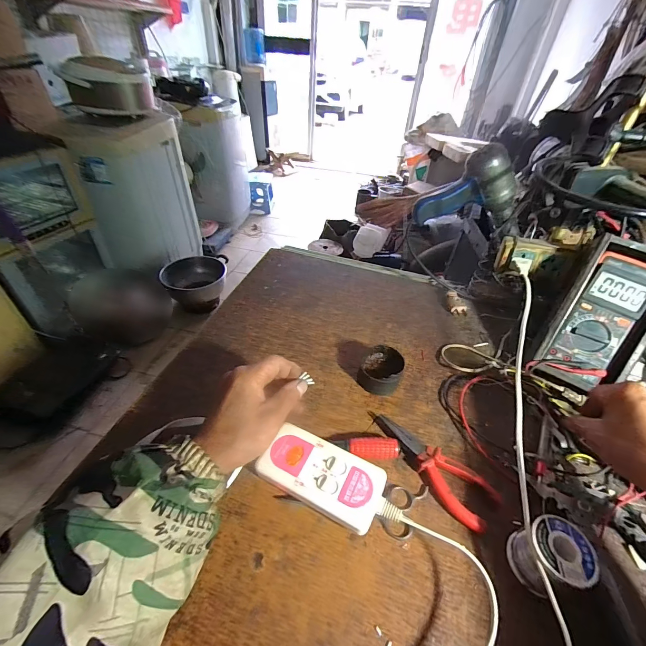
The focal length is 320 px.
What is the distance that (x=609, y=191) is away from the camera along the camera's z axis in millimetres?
455

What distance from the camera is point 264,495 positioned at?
1.086 ft

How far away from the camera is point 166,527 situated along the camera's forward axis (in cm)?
23.6

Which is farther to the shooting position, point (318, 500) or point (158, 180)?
point (158, 180)

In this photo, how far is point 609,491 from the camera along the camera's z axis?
1.182ft

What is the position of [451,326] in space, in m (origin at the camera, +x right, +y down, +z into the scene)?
(0.220, 0.007, 0.553)

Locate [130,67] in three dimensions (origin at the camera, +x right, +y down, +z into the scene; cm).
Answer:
(-80.5, -106.8, 135.2)

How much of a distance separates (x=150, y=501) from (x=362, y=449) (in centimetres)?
21.0

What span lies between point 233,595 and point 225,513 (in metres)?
0.064

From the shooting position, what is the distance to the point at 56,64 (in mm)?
1365

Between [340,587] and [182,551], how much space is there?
0.462 ft

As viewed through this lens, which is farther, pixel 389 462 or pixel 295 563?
pixel 389 462

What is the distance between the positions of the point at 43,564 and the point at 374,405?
332 mm

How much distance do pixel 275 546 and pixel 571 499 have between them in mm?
312

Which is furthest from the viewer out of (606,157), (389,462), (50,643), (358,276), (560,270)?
(358,276)

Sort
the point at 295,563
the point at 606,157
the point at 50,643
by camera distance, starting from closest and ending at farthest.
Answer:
the point at 50,643 → the point at 295,563 → the point at 606,157

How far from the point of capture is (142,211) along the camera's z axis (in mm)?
1491

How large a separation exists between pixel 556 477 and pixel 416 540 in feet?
0.596

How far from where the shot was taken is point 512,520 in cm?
33.1

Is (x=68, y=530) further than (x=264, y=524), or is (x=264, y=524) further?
(x=264, y=524)

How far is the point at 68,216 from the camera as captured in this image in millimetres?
1161

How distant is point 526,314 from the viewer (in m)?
0.436

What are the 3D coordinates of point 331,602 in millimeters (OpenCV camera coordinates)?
(7, 239, 277)
